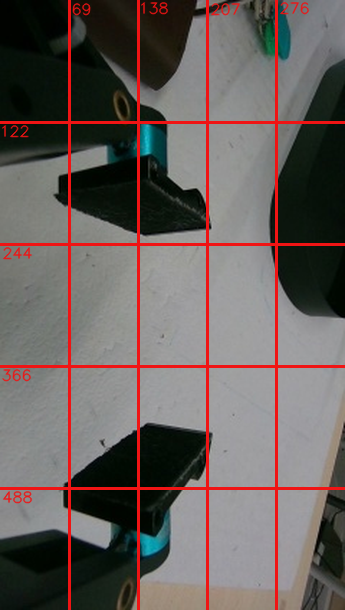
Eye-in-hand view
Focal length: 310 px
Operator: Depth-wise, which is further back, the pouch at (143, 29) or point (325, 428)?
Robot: point (325, 428)
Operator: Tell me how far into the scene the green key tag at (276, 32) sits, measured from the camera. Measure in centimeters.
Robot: 23.8 cm
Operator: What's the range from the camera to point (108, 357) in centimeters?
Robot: 15.8 cm
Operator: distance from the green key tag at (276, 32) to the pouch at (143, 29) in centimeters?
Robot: 15.6 cm
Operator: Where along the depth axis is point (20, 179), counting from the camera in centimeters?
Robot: 13.1 cm
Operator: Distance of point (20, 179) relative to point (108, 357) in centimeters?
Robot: 9.0 cm
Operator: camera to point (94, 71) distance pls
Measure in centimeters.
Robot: 6.2 cm
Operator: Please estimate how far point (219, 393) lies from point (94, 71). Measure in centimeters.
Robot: 19.1 cm
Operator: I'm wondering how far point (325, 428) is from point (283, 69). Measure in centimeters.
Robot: 33.6 cm
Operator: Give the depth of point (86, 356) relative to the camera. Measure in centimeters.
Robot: 15.1 cm
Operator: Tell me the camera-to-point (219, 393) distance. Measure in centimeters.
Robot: 21.3 cm
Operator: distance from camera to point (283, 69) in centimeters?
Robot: 26.5 cm
